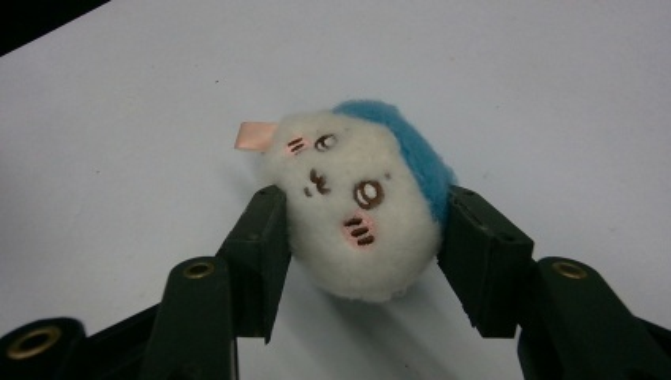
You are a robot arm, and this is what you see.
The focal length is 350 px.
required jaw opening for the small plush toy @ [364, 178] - 4 centimeters
